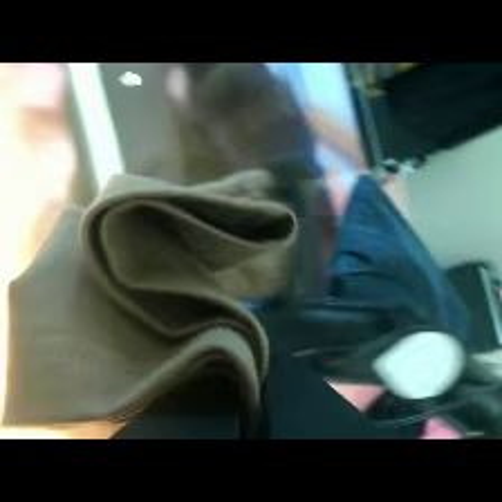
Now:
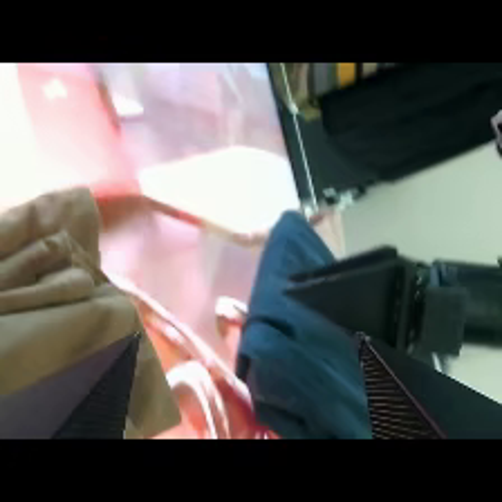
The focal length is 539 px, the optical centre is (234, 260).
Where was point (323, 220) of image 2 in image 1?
[388, 184]
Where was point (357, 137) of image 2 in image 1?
[417, 112]
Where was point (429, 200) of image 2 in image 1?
[488, 165]
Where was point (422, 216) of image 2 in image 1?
[481, 181]
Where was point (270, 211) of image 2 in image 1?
[348, 176]
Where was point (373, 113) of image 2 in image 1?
[431, 91]
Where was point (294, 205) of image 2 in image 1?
[366, 171]
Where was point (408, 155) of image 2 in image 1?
[464, 125]
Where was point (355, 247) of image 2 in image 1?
[416, 212]
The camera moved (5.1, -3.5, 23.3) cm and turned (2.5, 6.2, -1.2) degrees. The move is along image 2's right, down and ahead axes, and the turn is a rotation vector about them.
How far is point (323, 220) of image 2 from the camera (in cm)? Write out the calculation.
Match in image 1: (388, 184)
Lens distortion: small
Without the rotation = (388, 184) rotated by (-2.5, -6.2, 1.2) degrees = (327, 212)
Parallax in y = 212 − 220 = -8 px, too small to triangulate
Estimated depth ≈ 77.4 cm
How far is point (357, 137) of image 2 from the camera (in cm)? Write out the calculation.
Match in image 1: (417, 112)
Lens distortion: small
Without the rotation = (417, 112) rotated by (-2.5, -6.2, 1.2) degrees = (355, 144)
Parallax in y = 144 − 137 = 7 px, too small to triangulate
Estimated depth ≈ 110.5 cm
